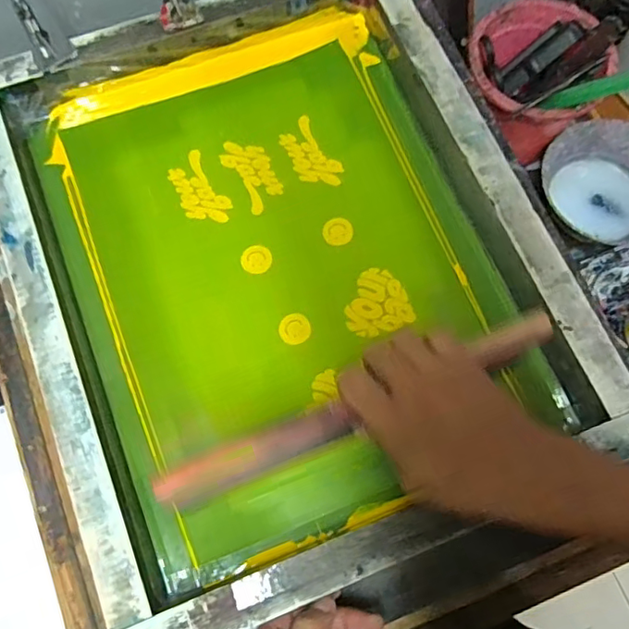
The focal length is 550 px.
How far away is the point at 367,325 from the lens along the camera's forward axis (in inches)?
18.27

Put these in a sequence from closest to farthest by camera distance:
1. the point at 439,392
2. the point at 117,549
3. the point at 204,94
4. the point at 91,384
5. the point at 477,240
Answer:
the point at 439,392
the point at 117,549
the point at 91,384
the point at 477,240
the point at 204,94

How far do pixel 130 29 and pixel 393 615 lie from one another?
0.540m

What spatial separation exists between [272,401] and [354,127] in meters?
0.270

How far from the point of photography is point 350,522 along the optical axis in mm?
405

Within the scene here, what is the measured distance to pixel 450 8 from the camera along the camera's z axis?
68.9 centimetres

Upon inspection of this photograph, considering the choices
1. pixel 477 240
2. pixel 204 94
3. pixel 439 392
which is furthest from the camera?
pixel 204 94

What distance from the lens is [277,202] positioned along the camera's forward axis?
19.82 inches

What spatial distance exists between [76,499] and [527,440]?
0.297 m

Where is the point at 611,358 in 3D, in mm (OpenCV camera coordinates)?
(225, 35, 413)

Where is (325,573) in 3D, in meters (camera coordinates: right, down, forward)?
(0.007, 0.175, 0.355)

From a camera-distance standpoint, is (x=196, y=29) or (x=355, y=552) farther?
(x=196, y=29)

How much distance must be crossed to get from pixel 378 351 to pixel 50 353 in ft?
0.798

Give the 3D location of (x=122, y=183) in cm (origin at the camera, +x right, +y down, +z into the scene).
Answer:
(-17.2, -11.5, 50.7)

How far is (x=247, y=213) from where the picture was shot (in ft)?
1.637

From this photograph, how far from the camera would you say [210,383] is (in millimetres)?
444

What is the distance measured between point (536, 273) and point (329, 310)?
167 millimetres

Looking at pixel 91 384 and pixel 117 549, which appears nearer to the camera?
pixel 117 549

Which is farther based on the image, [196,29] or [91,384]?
[196,29]

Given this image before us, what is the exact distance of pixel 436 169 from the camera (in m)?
0.515

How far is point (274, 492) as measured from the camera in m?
0.414

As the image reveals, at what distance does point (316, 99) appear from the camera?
543 mm

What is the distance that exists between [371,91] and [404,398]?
1.117 ft
